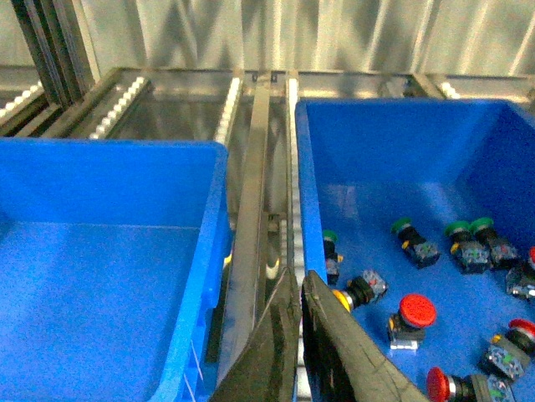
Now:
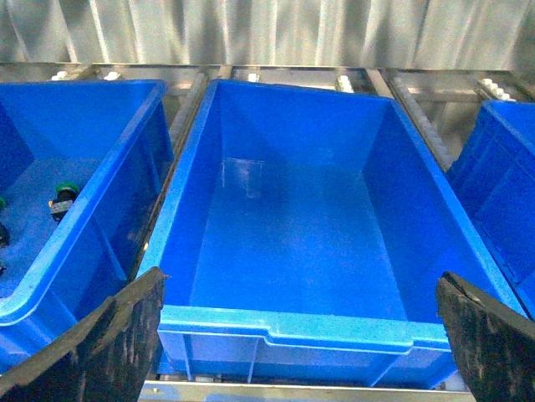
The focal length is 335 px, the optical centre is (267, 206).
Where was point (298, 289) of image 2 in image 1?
hidden
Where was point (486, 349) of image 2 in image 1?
on the gripper
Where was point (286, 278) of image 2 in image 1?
hidden
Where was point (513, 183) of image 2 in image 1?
out of view
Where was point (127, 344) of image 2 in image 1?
on the gripper
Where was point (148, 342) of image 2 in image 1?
on the gripper
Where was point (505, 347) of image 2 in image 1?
on the gripper
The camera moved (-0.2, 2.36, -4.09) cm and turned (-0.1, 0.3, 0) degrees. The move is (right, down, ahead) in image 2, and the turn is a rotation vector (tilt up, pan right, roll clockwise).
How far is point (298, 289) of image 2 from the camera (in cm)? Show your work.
In image 1: hidden, so can't triangulate
Depth ≈ 49.6 cm
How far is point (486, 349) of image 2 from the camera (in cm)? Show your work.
In image 1: it moves with the camera, so can't triangulate
Depth ≈ 8.1 cm
